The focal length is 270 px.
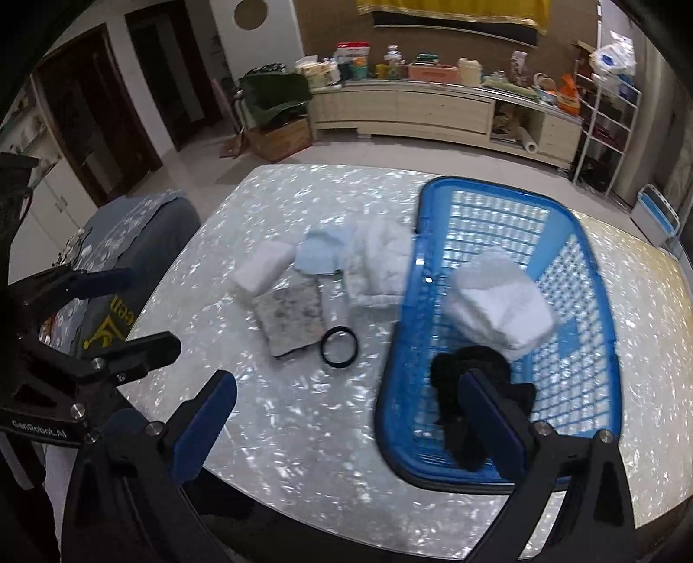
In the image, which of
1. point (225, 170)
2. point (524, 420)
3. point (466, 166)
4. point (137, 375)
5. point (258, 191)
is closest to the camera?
point (524, 420)

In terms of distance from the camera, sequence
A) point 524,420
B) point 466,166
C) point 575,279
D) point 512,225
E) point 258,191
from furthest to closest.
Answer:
point 466,166 > point 258,191 > point 512,225 > point 575,279 > point 524,420

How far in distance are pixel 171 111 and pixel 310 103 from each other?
8.905 ft

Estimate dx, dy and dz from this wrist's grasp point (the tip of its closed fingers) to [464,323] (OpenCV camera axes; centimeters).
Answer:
(11.6, -0.7, 11.9)

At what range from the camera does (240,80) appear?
104.6 cm

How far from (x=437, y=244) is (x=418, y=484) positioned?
24.6 cm

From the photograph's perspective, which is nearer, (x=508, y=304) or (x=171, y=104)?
(x=508, y=304)

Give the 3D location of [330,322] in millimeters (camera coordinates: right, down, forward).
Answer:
(-21, 34, 322)

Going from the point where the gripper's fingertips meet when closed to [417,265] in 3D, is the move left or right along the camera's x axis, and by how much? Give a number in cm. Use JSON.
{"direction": "right", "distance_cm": 4.9}

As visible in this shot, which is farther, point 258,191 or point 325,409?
point 258,191

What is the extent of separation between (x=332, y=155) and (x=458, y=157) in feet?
2.400

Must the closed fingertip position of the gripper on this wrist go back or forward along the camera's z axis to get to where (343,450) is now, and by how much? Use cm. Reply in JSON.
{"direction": "forward", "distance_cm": 10.7}

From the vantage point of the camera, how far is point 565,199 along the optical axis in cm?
102.0

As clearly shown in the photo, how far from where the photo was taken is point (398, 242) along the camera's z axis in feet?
1.171

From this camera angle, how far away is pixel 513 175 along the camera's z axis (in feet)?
3.780

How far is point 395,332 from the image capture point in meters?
0.161

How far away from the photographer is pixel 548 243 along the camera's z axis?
9.21 inches

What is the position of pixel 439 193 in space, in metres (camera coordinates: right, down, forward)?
(0.092, -0.101, 0.241)

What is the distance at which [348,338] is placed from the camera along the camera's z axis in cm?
30.6

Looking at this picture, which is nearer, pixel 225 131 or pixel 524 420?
pixel 524 420

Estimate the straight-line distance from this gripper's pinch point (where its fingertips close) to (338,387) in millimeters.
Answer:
160

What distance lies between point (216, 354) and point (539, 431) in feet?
1.150

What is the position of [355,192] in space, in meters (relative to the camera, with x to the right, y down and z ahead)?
(0.014, -0.189, 0.464)

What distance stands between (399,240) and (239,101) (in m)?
1.826

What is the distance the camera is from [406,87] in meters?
1.116

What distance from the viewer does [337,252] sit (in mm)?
371

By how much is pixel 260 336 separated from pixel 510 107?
1.862 m
